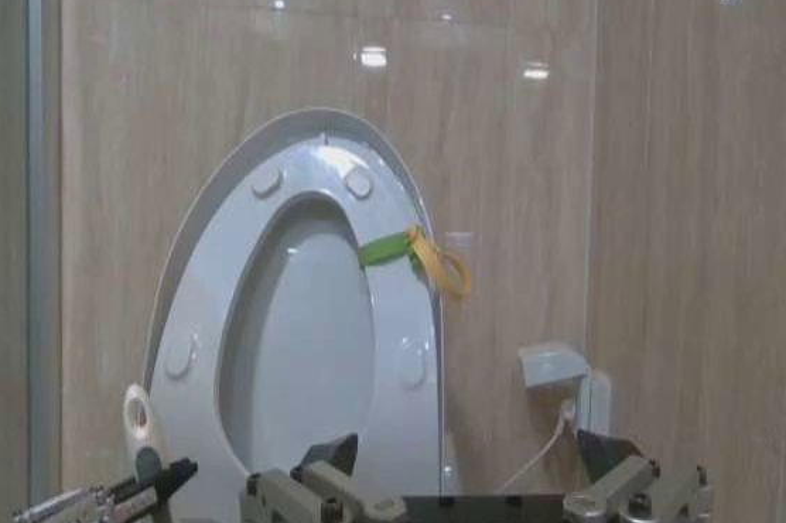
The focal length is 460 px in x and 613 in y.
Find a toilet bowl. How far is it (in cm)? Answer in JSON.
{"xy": [286, 348], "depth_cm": 64.6}
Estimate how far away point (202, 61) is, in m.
0.89
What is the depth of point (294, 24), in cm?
89.2
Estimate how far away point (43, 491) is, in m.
0.86
